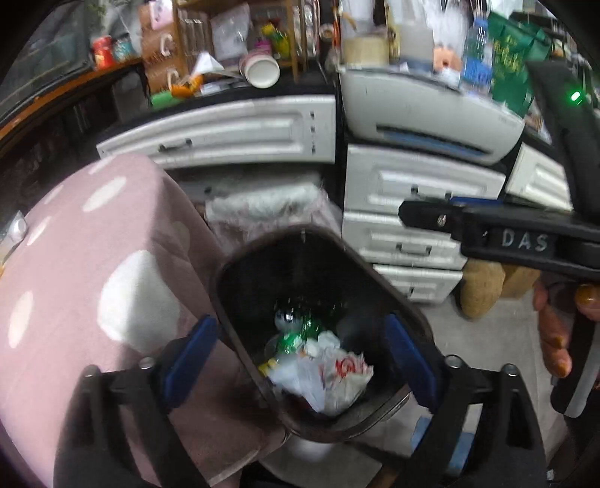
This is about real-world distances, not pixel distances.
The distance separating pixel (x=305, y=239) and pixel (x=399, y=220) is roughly 304 millimeters.
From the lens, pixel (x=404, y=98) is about 313 millimeters away.
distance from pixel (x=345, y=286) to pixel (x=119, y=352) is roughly 349 millimeters
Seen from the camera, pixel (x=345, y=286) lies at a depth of 386 millimeters.
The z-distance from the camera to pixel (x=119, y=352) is 79 millimeters.
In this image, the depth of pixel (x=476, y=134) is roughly 315 millimeters.
